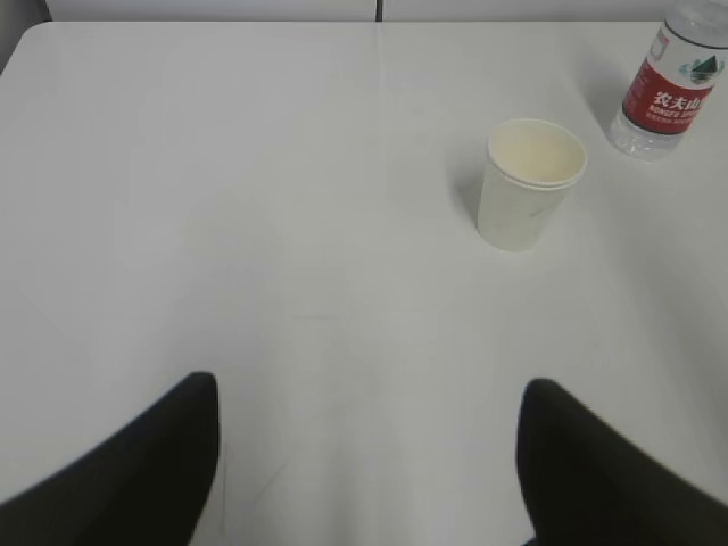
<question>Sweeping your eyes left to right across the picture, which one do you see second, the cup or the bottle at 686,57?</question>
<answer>the bottle</answer>
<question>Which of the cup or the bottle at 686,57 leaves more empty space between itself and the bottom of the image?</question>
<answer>the bottle</answer>
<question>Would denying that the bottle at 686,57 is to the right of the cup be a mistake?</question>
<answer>yes</answer>
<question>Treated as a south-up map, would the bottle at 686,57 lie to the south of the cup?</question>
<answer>yes</answer>
